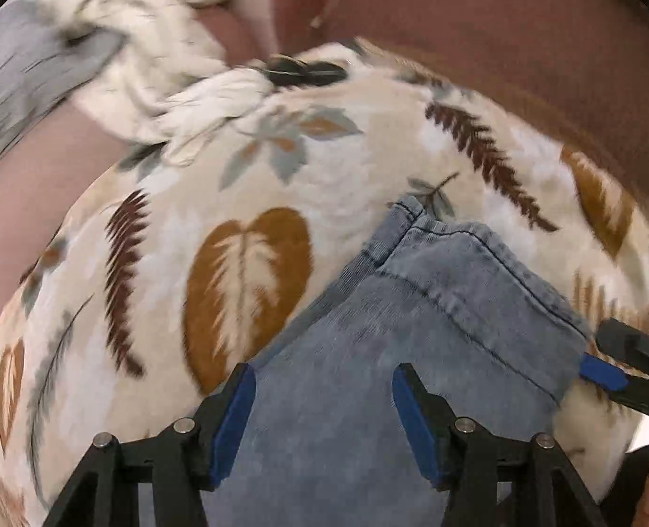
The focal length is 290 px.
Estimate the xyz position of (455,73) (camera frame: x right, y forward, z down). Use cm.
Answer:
(19.6, 33.7, -29.4)

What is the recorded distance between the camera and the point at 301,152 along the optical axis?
28.4 centimetres

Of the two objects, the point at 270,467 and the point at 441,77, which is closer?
the point at 270,467

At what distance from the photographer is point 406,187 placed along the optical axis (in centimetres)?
25.0

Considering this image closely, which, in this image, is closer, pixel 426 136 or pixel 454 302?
pixel 454 302

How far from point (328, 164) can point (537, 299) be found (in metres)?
0.21

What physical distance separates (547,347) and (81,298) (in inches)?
16.30

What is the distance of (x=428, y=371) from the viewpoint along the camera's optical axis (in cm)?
15.2

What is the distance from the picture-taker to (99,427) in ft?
0.53

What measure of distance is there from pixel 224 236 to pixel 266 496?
8.05 inches

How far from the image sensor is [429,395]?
8.6 centimetres

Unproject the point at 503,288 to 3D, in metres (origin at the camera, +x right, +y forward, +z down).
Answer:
(0.112, 0.157, 0.013)

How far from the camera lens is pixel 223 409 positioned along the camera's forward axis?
7.9cm

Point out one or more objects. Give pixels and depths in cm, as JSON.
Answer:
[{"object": "blanket", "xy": [158, 215], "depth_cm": 26.8}]

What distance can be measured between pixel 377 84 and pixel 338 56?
10.1 centimetres

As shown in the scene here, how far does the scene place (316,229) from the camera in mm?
234

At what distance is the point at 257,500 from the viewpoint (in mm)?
131

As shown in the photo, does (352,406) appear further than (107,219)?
No
